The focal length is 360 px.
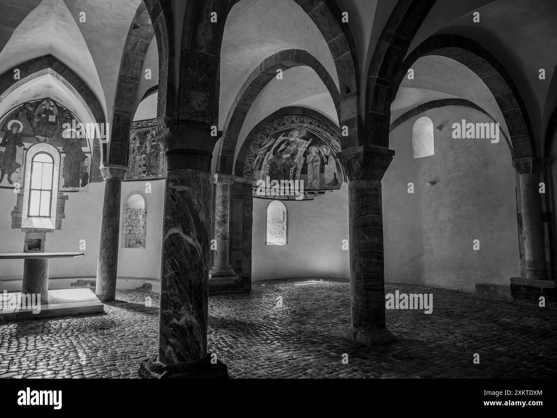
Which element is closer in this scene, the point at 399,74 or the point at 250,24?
the point at 399,74

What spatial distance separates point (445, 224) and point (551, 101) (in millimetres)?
4509

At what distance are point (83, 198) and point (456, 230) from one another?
12.5 meters

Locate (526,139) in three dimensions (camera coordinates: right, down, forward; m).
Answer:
(5.96, -1.68, 8.76)

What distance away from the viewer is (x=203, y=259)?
3.93 metres

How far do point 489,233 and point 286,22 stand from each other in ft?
26.5

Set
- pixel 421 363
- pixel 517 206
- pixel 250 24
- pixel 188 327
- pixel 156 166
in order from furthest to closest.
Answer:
pixel 156 166, pixel 517 206, pixel 250 24, pixel 421 363, pixel 188 327

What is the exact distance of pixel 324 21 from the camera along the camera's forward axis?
602 cm

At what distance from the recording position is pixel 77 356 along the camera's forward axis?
4.77m

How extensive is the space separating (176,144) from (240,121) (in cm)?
691

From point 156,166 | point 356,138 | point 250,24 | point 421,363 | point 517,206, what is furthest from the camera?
point 156,166

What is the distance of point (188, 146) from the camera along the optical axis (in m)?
3.88

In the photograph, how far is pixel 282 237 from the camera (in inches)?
610

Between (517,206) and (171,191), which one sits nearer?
(171,191)

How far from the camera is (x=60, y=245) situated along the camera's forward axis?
12414 mm

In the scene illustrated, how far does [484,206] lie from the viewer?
10.7 m

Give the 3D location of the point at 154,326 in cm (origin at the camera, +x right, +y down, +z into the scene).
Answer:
(-222, 209, 651)

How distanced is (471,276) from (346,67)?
796 centimetres

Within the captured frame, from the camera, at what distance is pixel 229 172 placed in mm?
10874

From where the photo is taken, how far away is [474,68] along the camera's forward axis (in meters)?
8.18

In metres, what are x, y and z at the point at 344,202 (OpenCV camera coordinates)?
(2.75, -0.26, 15.28)

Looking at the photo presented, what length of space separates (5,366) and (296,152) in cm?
1158
